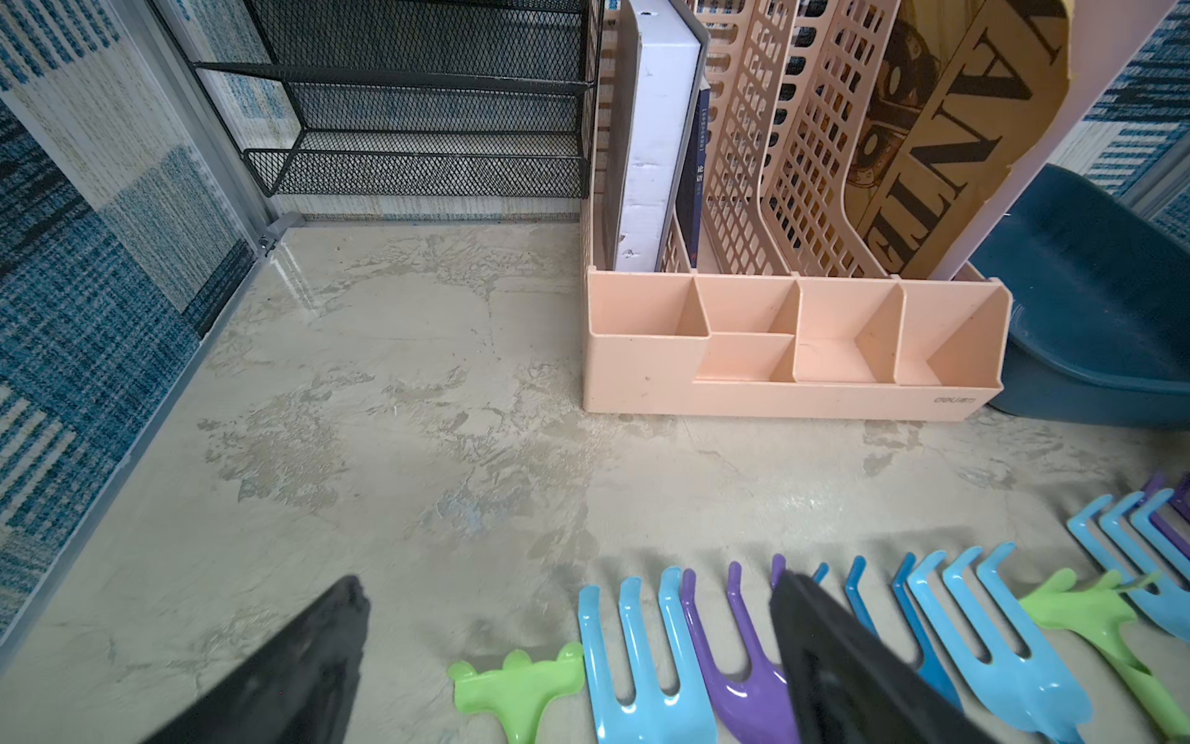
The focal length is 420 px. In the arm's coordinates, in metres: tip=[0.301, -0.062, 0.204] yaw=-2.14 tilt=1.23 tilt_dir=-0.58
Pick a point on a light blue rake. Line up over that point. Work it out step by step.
Light blue rake: at (643, 676)
Going straight down, the gripper lands at: (564, 707)
Gap right in the picture ≈ 0.045 m
Gap up in the picture ≈ 0.012 m
Picture right, in the arm's axes = (cos(yaw), sin(yaw)) = (cos(-2.14), sin(-2.14)) = (-0.539, -0.842)
Picture up, in the arm's axes = (-sin(yaw), cos(yaw)) = (0.842, -0.539)
Move = gap right × picture right + gap up × picture up = 0.045 × (-0.539, -0.842) + 0.012 × (0.842, -0.539) = (-0.014, -0.044) m
Goal = tip + move = (0.301, -0.062) + (-0.014, -0.044) = (0.287, -0.106) m
Length of the move = √((-0.014)² + (-0.044)²) = 0.046 m
Already lined up (within 0.02 m)? 0.046 ≥ 0.02, so no
